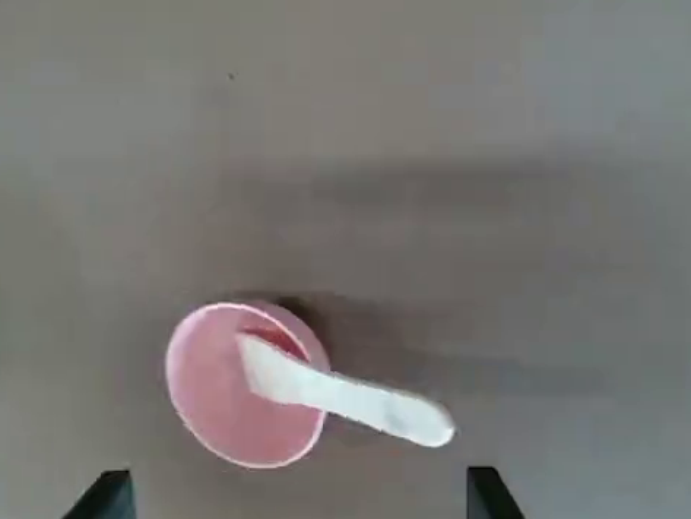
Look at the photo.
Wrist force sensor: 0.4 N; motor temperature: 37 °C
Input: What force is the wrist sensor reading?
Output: 0.4 N
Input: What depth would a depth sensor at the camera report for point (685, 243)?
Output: approx. 31.8 cm
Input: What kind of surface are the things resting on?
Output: They are on a plain, smooth, greyish-brown surface.
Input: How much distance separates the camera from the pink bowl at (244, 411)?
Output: approx. 41.7 cm
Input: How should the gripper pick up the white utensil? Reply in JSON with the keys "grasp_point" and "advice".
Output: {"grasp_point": "the end of the handle that sticks out past the rim", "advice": "Close the jaws gently on the handle and lift it slowly so the container doesn't tip over."}
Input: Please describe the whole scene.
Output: A small pink container sits on a plain greyish surface, with a white spatula-like utensil resting in it and its handle sticking out over the rim. The dark tips of a gripper show at the bottom edge of the view. The rest of the surface is mostly empty, with some soft shadows across it.
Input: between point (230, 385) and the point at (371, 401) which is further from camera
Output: point (230, 385)
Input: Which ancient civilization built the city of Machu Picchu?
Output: Machu Picchu was built by the Inca.
